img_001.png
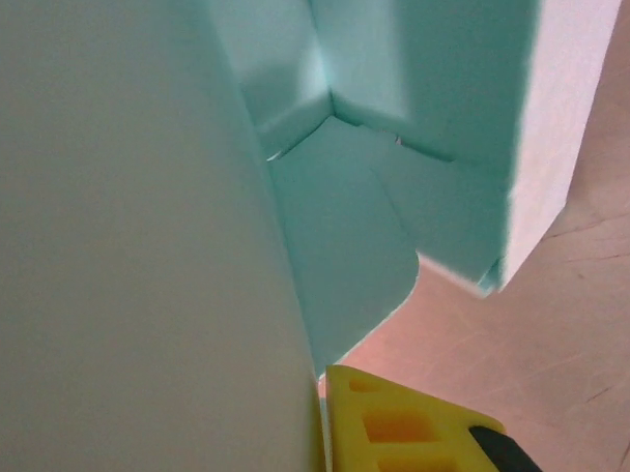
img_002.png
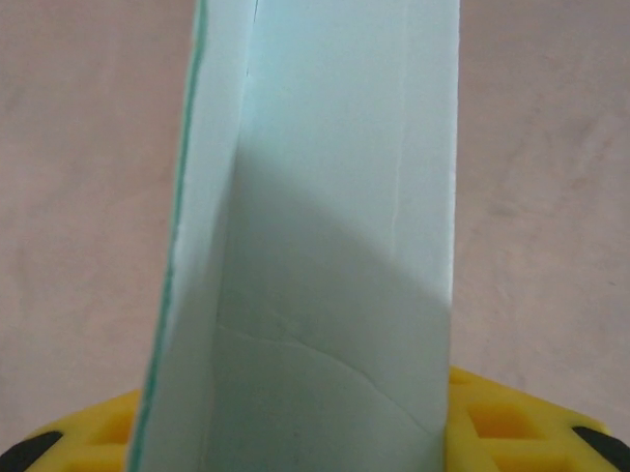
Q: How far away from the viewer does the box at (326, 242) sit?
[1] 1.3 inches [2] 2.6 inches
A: 2
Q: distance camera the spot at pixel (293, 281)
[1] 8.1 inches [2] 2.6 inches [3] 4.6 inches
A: 2
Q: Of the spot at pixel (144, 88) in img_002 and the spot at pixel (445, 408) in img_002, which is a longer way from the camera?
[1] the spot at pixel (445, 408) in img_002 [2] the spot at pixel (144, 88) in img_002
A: 2
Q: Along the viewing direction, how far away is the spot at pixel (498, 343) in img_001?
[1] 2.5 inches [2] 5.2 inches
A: 2
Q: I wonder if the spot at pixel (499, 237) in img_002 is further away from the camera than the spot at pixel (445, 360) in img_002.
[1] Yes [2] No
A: 1
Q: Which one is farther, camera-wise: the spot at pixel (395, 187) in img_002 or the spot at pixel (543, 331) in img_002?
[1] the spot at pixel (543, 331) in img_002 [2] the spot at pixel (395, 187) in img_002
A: 1
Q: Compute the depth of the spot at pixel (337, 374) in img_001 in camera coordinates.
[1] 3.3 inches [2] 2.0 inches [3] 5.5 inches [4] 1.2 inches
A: 1
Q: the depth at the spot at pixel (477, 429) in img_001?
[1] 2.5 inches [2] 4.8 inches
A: 1
